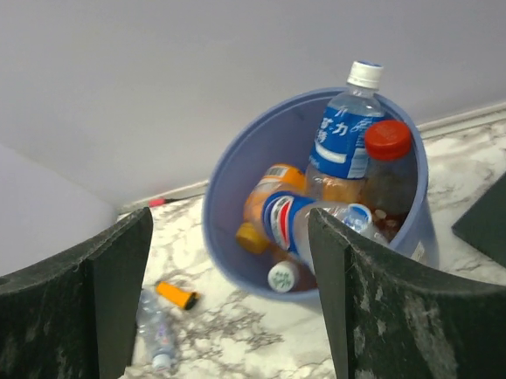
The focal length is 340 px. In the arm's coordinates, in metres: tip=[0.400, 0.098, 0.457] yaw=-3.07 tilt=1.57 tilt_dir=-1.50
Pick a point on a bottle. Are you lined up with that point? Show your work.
Bottle: at (336, 173)
Going straight down, the gripper lands at: (422, 374)
Gap right in the picture ≈ 0.010 m, ignoring height (the point only appears left of the landing spot because of the viewpoint)
Gap up in the picture ≈ 0.143 m
Picture right, in the arm's axes = (cos(yaw), sin(yaw)) = (cos(-3.07), sin(-3.07)) = (-0.997, -0.072)
Picture up, in the arm's axes = (-sin(yaw), cos(yaw)) = (0.072, -0.997)
Move = gap right × picture right + gap up × picture up = 0.010 × (-0.997, -0.072) + 0.143 × (0.072, -0.997) = (0.000, -0.143) m
New position = tip + move = (0.400, 0.098) + (0.000, -0.143) = (0.400, -0.045) m
Distance to move = √(0.000² + (-0.143)²) = 0.143 m
Lined up (within 0.02 m)? 0.143 ≥ 0.02, so no
